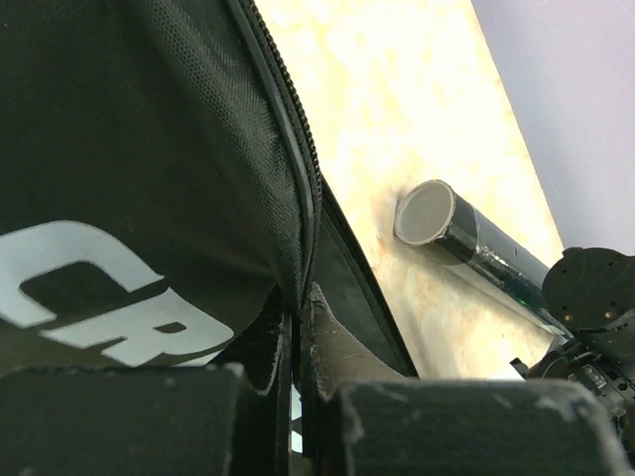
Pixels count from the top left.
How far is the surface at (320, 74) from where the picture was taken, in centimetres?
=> 40.2 cm.
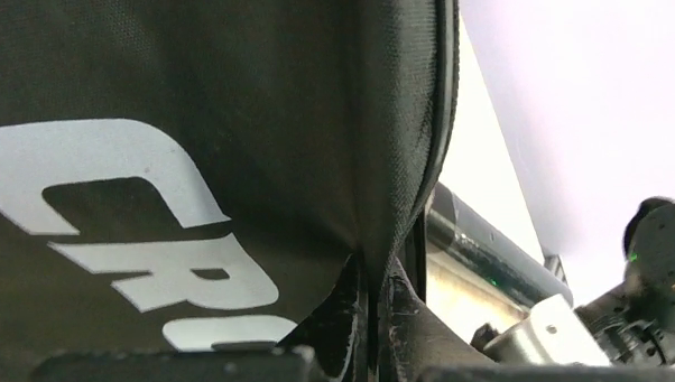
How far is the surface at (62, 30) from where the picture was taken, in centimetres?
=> 12.0 cm.
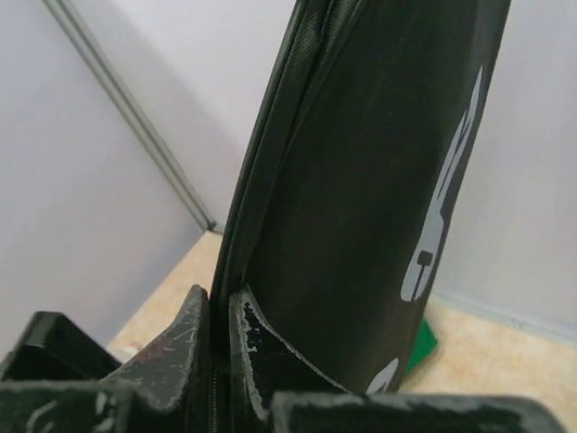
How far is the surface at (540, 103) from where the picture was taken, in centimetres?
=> 44.3 cm.
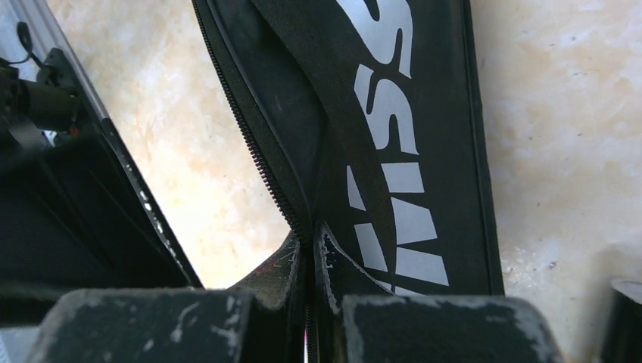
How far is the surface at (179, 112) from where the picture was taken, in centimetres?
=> 38.6 cm.
